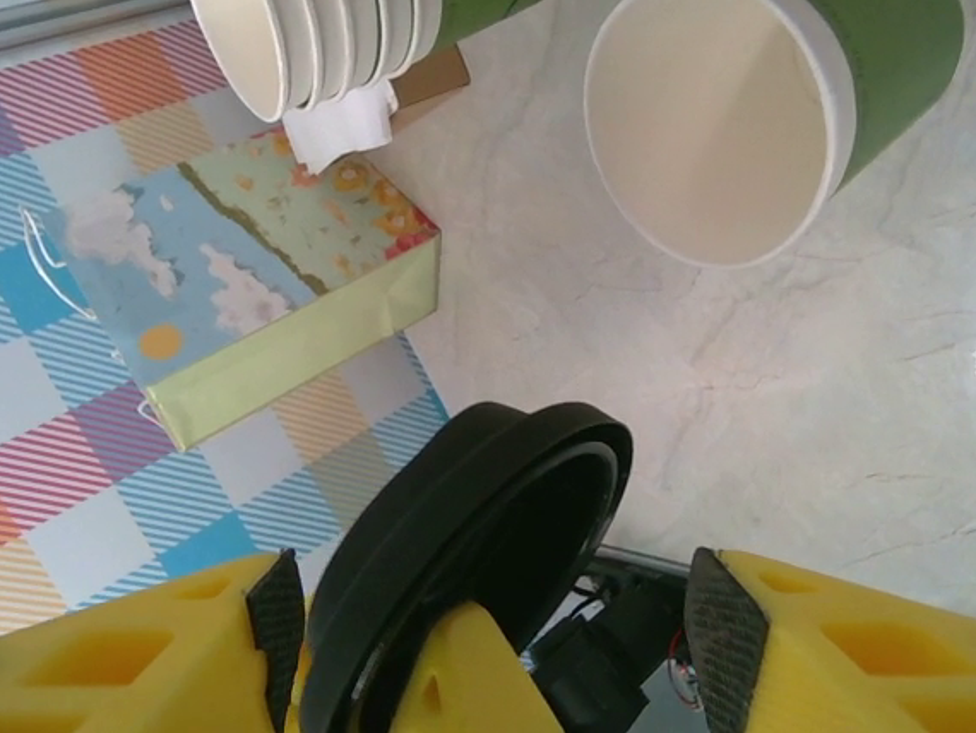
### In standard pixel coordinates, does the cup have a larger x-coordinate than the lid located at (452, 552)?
Yes.

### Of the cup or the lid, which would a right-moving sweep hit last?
The cup.

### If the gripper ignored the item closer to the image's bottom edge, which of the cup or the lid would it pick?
The cup.

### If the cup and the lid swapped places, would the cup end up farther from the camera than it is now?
No.

